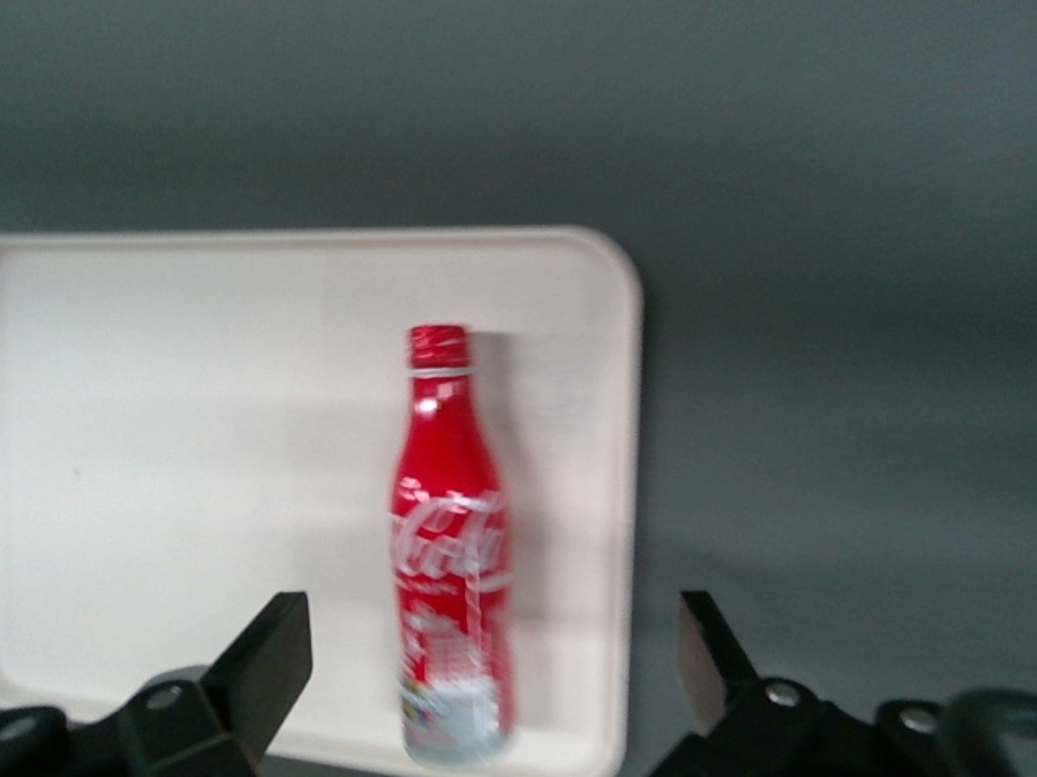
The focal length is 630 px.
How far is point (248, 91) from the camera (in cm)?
32.5
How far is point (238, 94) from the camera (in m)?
0.326
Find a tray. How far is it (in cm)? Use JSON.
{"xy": [196, 488], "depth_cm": 34.0}
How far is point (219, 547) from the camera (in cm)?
33.9
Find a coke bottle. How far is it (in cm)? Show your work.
Location: (451, 552)
Edge pixels: (391, 545), (510, 543)
Apparent size = √((510 − 391)² + (545 − 543)²) = 119 px
True size ≈ 5.3 cm
Distance = focal length × true size / apparent size = 630 × 5.3 / 119 = 28.1 cm
